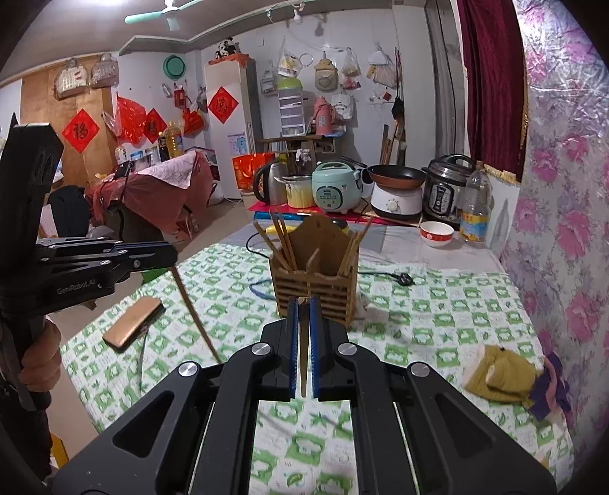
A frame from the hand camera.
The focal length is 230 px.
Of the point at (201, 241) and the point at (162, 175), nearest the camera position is the point at (162, 175).
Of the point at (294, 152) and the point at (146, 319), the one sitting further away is the point at (294, 152).
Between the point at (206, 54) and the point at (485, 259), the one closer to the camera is the point at (485, 259).
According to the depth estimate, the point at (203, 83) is 2.37 meters from the camera.
